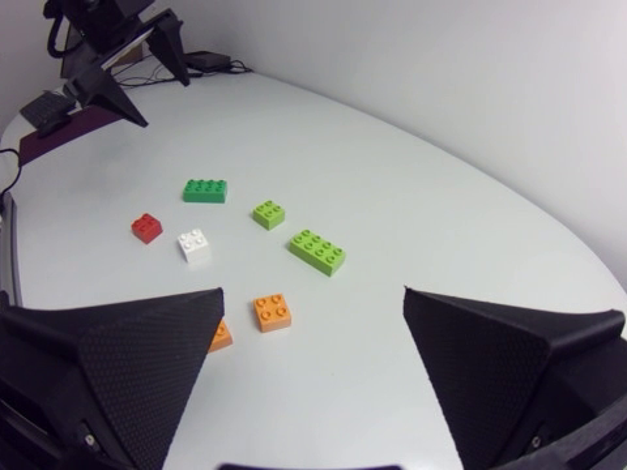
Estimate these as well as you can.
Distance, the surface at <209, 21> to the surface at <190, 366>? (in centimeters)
143.2 centimeters

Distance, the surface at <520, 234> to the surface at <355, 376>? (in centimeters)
42.3 centimeters

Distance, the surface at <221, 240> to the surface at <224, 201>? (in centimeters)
8.0 centimeters

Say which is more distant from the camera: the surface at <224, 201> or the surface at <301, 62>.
the surface at <301, 62>

